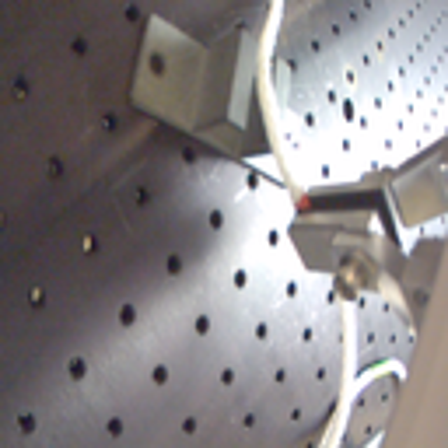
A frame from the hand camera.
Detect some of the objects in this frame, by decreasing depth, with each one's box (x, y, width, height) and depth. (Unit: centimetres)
white cable: [354, 357, 52, 45]; 24.8 cm
metal angle bracket: [130, 14, 136, 144]; 14.3 cm

